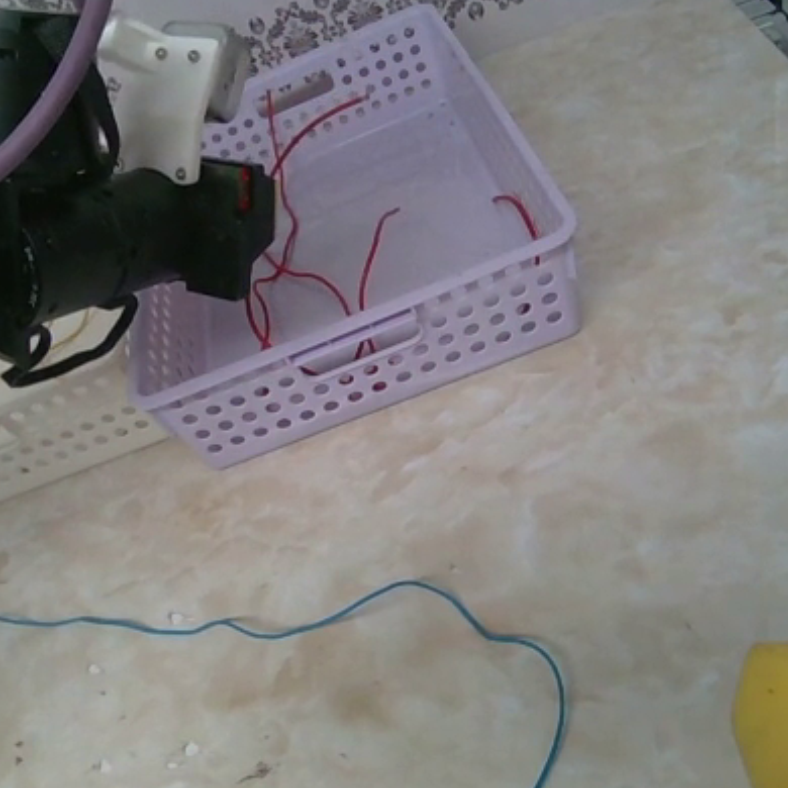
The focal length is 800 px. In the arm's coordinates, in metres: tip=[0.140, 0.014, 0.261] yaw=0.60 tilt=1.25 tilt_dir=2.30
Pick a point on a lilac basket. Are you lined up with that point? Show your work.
Lilac basket: pixel (467, 293)
Where the gripper would land, going straight down: below the image
Gap right in the image ≈ 0.000 m
Gap up in the image ≈ 0.274 m
Image right, in the arm's axes = (cos(yaw), sin(yaw)) = (cos(0.60), sin(0.60)) = (0.825, 0.565)
Image up, in the arm's axes = (-sin(yaw), cos(yaw)) = (-0.565, 0.825)
Move = gap right × image right + gap up × image up = 0.000 × (0.825, 0.565) + 0.274 × (-0.565, 0.825) = (-0.155, 0.226) m
Target = tip + move = (0.140, 0.014) + (-0.155, 0.226) = (-0.015, 0.240) m
Distance to move = √((-0.155)² + 0.226²) = 0.274 m
Lined up (within 0.02 m)? 0.274 ≥ 0.02, so no
